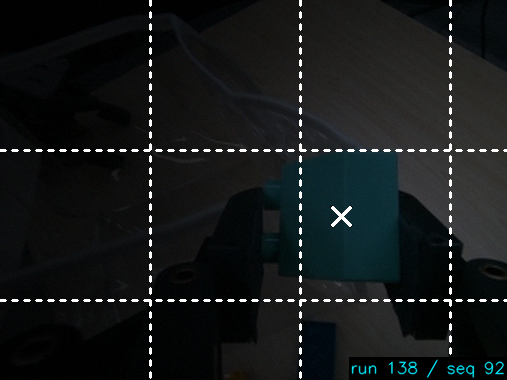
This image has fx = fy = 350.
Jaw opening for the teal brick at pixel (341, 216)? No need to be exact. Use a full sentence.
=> The teal brick at pixel (341, 216) has a width of 3 cm.
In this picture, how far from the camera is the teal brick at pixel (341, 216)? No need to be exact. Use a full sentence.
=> The distance from the camera to the teal brick at pixel (341, 216) is 9 cm.
